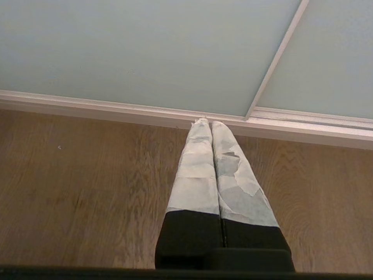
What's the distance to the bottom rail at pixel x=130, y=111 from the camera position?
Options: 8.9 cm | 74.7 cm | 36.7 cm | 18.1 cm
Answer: 74.7 cm
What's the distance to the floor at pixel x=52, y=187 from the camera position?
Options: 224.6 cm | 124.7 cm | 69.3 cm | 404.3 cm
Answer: 69.3 cm
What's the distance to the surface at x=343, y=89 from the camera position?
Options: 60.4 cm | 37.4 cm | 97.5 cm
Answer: 60.4 cm
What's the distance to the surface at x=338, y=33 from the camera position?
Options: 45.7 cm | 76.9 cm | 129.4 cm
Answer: 45.7 cm
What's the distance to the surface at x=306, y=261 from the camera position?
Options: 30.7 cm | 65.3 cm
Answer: 65.3 cm
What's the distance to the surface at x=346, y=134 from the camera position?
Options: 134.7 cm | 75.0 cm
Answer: 75.0 cm
